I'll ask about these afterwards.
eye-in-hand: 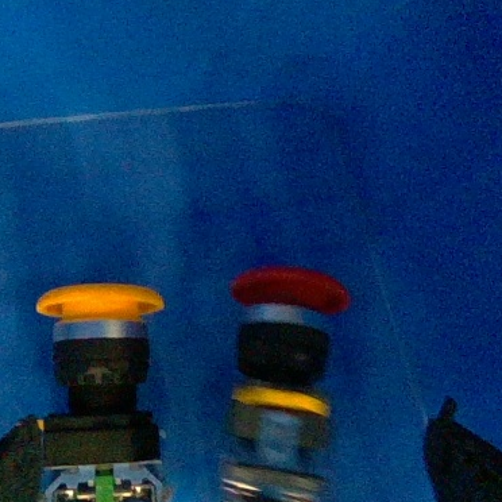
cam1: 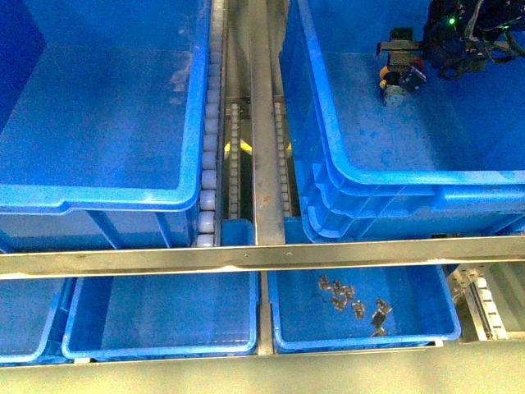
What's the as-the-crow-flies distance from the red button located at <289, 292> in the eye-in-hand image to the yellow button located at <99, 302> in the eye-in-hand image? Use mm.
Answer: 61mm.
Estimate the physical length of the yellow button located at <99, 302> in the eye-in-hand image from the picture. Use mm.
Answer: 39mm.
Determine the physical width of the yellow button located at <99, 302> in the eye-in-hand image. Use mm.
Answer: 11mm.
